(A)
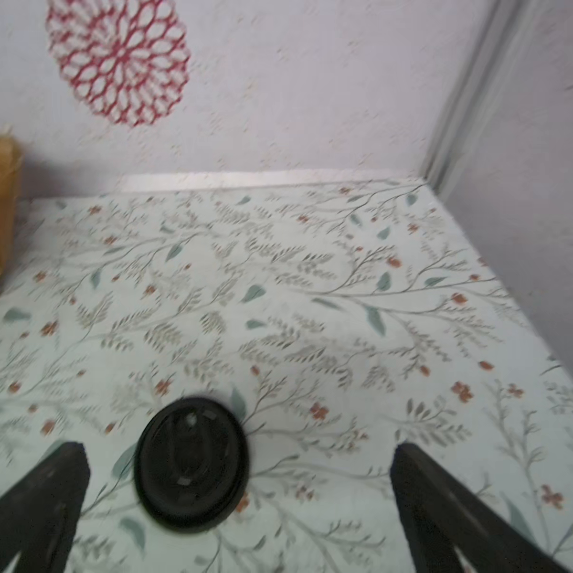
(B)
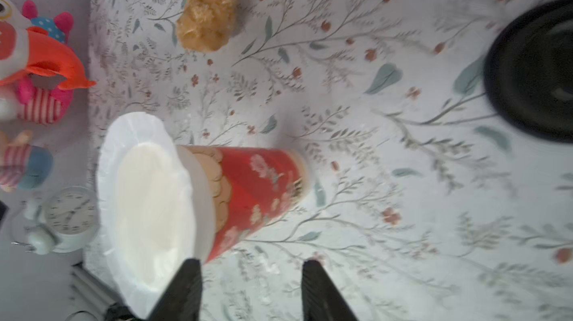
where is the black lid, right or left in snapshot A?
left

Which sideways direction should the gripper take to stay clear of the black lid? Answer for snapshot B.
left

